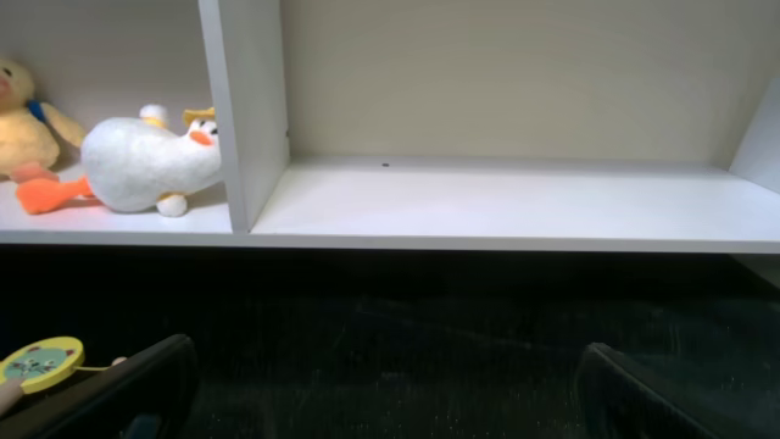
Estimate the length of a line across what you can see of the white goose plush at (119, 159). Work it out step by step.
Actual size ≈ 7.8 cm
Edges: (118, 211), (120, 119)
Apparent size = √((120 - 118)² + (211 - 119)²) = 92 px
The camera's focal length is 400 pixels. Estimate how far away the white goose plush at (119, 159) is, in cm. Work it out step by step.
Depth = focal length · actual size / apparent size = 400 · 7.8 / 92 = 33.9 cm
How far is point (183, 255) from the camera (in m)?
0.47
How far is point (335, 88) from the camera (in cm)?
44.9
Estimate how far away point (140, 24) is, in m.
0.41
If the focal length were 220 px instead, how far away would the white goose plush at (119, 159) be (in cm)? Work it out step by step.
Depth = focal length · actual size / apparent size = 220 · 7.8 / 92 = 18.7 cm
